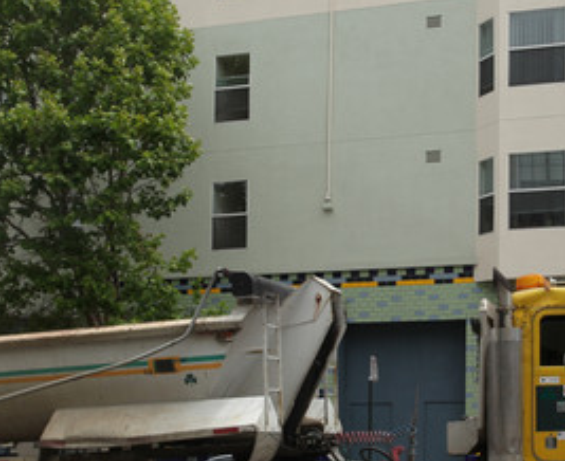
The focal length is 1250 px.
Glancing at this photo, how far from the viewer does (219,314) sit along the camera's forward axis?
12382 millimetres

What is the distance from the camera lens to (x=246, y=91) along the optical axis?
26245mm

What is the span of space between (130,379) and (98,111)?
9.87 m

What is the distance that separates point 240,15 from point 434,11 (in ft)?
14.4

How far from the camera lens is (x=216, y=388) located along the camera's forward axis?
11.5m

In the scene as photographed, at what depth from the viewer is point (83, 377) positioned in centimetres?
1193

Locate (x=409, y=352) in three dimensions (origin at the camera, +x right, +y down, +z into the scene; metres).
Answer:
(2.48, 2.38, 24.21)

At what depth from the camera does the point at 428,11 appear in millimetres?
24606

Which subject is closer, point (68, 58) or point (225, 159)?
point (68, 58)

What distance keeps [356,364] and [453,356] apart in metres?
2.10

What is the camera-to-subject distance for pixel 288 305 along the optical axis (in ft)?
38.6

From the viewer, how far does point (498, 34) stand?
2326cm

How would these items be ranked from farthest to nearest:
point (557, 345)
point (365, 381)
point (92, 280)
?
point (365, 381), point (92, 280), point (557, 345)

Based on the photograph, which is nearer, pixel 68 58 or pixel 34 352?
pixel 34 352

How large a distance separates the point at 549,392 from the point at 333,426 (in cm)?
290

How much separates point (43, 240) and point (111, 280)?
131 centimetres

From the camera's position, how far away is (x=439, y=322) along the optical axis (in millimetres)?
23752

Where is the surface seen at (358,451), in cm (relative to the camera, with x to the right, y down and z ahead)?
(84, 242, 1363)

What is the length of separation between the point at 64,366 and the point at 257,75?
14.8m

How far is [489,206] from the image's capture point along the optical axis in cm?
2307

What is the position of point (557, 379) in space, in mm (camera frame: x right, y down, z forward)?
(2349, 1277, 10478)

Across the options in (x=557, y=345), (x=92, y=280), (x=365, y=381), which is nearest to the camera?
(x=557, y=345)

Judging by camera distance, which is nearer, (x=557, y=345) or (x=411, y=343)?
(x=557, y=345)
